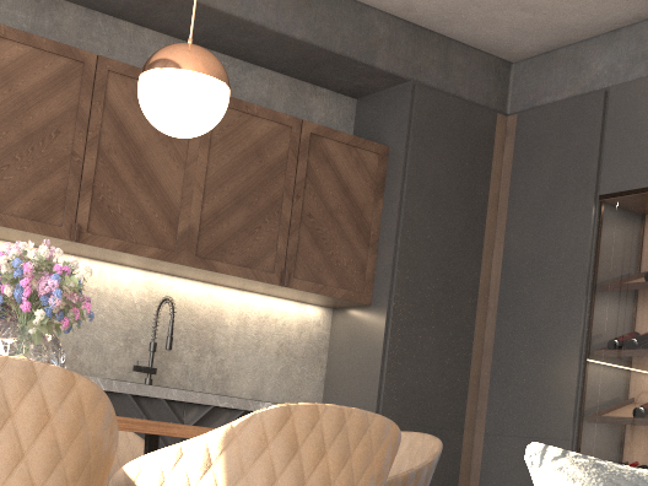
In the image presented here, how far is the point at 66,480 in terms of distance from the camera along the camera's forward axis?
172 centimetres

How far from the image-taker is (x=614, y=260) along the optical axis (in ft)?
17.8

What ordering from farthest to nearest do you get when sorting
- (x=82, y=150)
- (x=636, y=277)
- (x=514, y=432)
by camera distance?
(x=514, y=432) → (x=636, y=277) → (x=82, y=150)

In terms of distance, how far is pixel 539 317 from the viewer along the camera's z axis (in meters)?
5.70

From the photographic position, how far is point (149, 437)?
292cm

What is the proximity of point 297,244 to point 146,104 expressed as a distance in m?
2.79

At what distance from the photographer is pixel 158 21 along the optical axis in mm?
5460

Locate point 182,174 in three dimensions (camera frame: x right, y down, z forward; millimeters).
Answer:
(-676, -320, 5200)

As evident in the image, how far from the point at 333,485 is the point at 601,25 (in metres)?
4.24

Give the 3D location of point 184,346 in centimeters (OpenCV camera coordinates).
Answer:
(-71, 53, 550)

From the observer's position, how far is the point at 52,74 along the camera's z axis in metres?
4.88

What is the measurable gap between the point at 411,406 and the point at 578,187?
55.6 inches

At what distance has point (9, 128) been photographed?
4.73m

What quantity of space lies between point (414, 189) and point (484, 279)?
670 millimetres

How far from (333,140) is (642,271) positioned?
1.68m

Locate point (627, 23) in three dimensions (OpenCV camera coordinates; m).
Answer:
(1.51, -1.08, 5.68)

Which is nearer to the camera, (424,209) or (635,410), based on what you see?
(635,410)

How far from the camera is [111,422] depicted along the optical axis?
1788 millimetres

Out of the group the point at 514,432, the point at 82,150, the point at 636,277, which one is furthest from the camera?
the point at 514,432

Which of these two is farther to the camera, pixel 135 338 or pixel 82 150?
pixel 135 338

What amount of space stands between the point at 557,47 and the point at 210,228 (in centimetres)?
219

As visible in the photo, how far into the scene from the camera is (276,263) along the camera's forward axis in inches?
215

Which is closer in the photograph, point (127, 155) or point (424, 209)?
point (127, 155)
